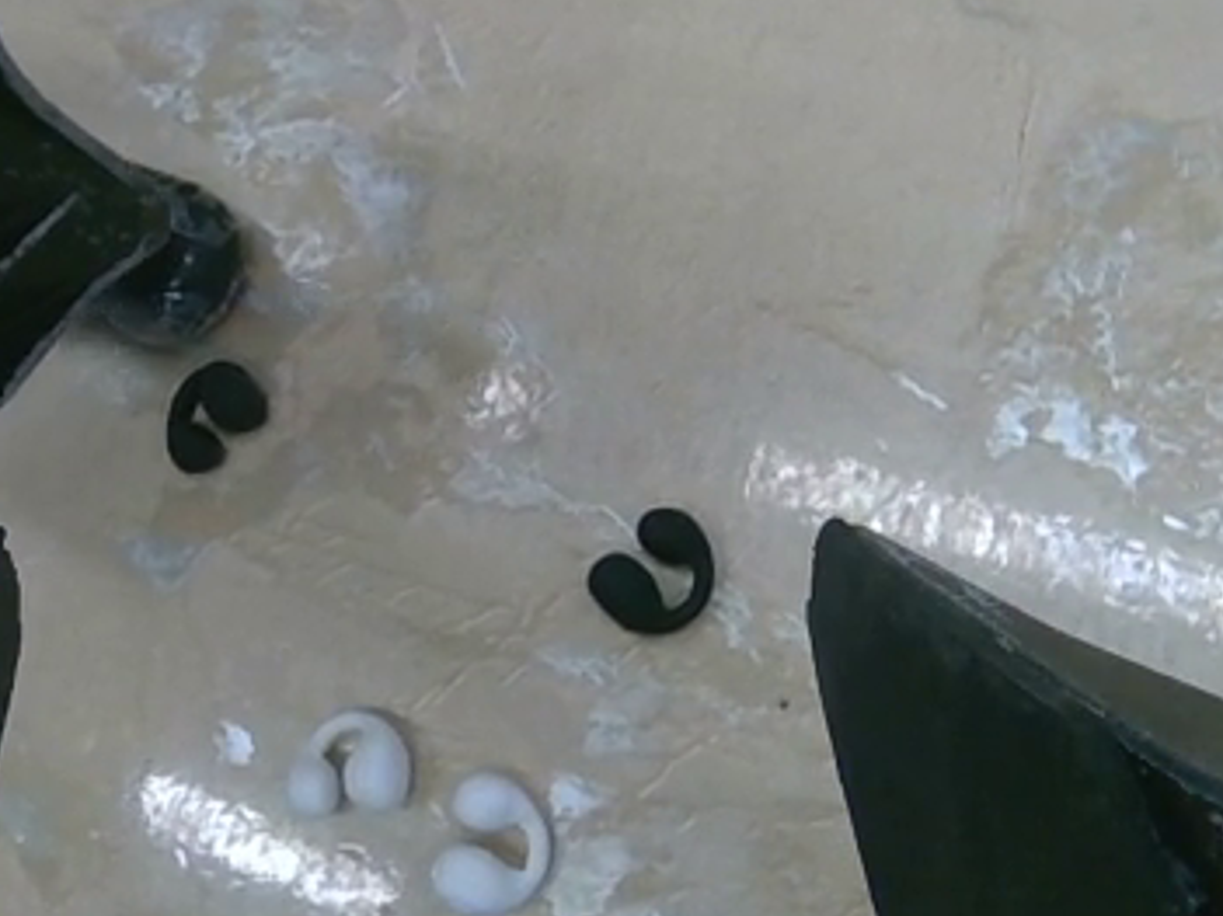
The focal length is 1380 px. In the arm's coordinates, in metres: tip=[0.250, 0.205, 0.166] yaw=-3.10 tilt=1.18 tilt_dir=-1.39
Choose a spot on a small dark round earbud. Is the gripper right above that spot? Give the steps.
Small dark round earbud: pixel (621, 586)
Spot straight below the gripper: (641, 669)
Error right in the picture ≈ -0.002 m
Error up in the picture ≈ 0.016 m
Picture right, in the arm's axes = (cos(yaw), sin(yaw)) = (cos(-3.10), sin(-3.10)) = (-0.999, -0.042)
Picture up, in the arm's axes = (-sin(yaw), cos(yaw)) = (0.042, -0.999)
Move = error right × picture right + error up × picture up = -0.002 × (-0.999, -0.042) + 0.016 × (0.042, -0.999) = (0.003, -0.016) m
Goal = tip + move = (0.250, 0.205) + (0.003, -0.016) = (0.253, 0.189) m
Length of the move = √(0.003² + (-0.016)²) = 0.016 m
Lined up (within 0.02 m)? 0.016 < 0.02, so yes
